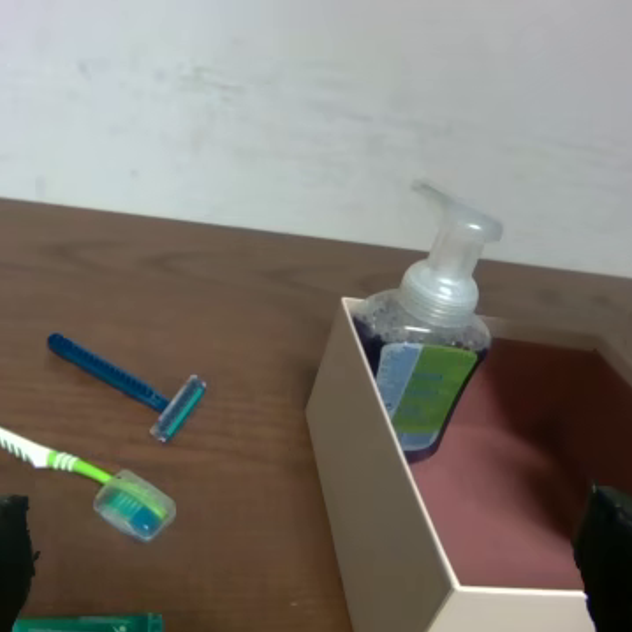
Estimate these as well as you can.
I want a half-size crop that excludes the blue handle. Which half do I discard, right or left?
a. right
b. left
b. left
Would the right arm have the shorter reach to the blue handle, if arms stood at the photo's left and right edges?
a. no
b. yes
a. no
